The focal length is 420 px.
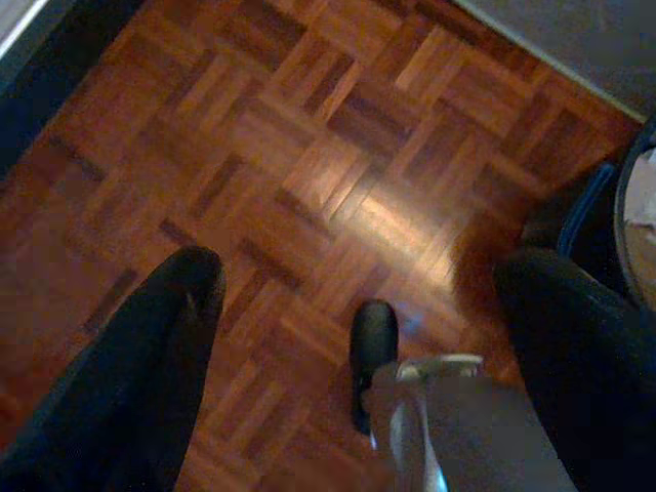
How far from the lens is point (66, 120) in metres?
0.684

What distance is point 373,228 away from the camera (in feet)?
2.134

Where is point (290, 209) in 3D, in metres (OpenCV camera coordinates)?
(-0.064, -0.053, 0.657)

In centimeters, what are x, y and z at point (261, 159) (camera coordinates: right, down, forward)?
(-11.1, -13.5, 66.7)

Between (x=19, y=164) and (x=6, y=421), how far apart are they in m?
0.412

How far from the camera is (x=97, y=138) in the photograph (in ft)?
2.228

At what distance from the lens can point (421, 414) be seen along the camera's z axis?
0.281 m

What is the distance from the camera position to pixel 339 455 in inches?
24.44

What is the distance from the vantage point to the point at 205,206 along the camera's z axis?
66.3cm

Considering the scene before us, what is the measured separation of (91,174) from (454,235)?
1.943 feet

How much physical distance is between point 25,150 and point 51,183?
2.80 inches

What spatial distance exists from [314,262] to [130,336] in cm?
58.5

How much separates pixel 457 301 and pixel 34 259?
678 mm

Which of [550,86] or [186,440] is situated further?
[550,86]

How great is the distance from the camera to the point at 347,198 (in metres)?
0.656

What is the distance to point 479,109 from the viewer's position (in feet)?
2.163

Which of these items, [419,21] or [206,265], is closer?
[206,265]

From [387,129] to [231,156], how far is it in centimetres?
25.5

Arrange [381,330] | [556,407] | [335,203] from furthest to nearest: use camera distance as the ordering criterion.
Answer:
[335,203] > [381,330] > [556,407]

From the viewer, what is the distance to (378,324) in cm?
60.6

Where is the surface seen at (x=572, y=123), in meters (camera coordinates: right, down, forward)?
(0.380, -0.189, 0.649)

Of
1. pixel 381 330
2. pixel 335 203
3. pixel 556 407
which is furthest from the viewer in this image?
pixel 335 203

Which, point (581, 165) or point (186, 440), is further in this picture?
point (581, 165)
